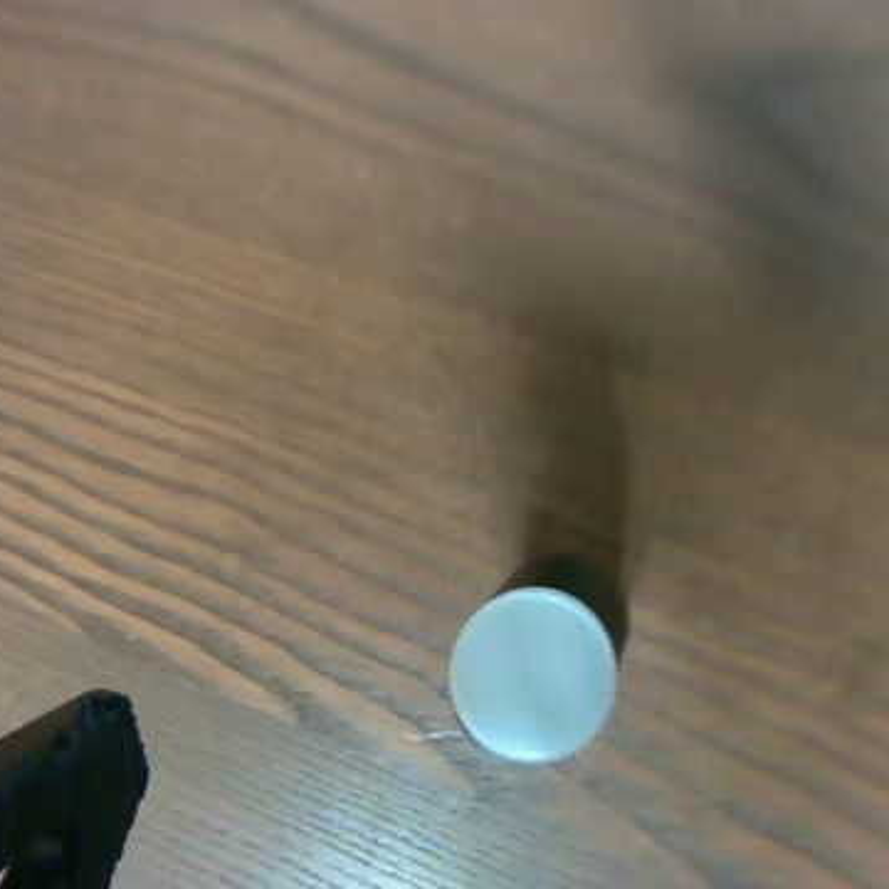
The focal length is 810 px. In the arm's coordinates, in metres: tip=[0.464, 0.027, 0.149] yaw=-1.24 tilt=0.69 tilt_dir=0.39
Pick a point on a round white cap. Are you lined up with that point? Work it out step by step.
Round white cap: pixel (534, 672)
Spot straight below the gripper: (508, 701)
Error right in the image ~ 0.005 m
Error up in the image ~ 0.005 m
Image right, in the arm's axes = (cos(yaw), sin(yaw)) = (cos(-1.24), sin(-1.24)) = (0.325, -0.946)
Image up, in the arm's axes = (-sin(yaw), cos(yaw)) = (0.946, 0.325)
Move = error right * image right + error up * image up = 0.005 * (0.325, -0.946) + 0.005 * (0.946, 0.325) = (0.006, -0.003) m
Goal = tip + move = (0.464, 0.027) + (0.006, -0.003) = (0.470, 0.024) m
Distance to move = sqrt(0.006**2 + (-0.003)**2) = 0.007 m
Lined up (within 0.02 m)? 0.007 < 0.02, so yes
